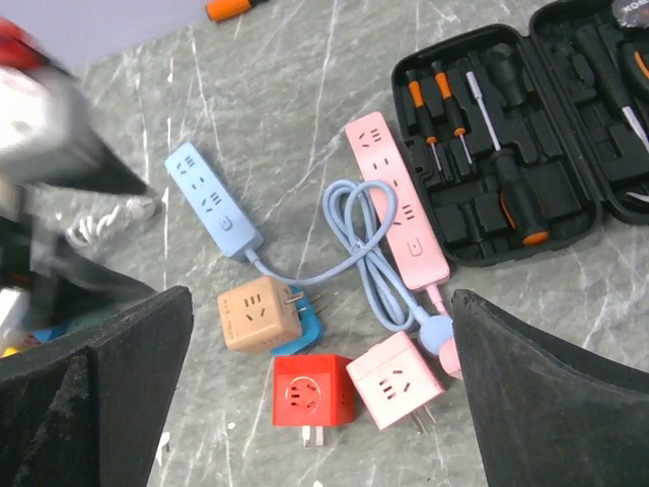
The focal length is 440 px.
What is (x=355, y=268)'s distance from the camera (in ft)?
1.524

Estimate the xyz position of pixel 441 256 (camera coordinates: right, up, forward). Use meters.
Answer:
(0.110, -0.012, 0.411)

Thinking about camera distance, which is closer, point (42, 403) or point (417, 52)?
point (42, 403)

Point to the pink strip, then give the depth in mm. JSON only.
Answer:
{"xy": [400, 208], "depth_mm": 438}

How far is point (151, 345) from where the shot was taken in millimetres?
119

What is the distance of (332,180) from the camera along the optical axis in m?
0.506

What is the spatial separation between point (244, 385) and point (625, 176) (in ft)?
1.363

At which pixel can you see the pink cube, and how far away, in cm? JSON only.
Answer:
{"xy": [392, 380], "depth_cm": 35.8}

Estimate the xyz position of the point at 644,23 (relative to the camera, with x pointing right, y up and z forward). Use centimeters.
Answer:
(31.4, 21.5, 41.7)

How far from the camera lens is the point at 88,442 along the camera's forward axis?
90 millimetres

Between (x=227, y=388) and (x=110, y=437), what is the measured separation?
15.28 inches

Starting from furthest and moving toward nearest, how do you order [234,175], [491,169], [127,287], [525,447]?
1. [234,175]
2. [491,169]
3. [127,287]
4. [525,447]

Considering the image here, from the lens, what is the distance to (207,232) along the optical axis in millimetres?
538

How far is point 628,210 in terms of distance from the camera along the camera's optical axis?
0.365 metres

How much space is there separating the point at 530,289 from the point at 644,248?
10.4 centimetres

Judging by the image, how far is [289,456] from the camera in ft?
1.392

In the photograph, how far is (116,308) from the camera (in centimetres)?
32.1

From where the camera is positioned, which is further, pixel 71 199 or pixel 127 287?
pixel 71 199

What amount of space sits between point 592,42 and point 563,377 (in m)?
0.483
